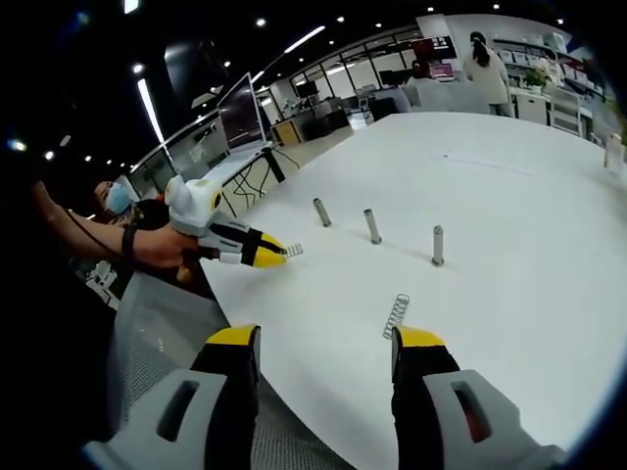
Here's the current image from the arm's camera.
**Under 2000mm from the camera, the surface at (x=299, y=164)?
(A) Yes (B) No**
B

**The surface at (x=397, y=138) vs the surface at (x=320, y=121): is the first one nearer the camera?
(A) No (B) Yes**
B

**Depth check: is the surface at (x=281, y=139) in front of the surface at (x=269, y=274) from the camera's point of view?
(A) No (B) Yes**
A

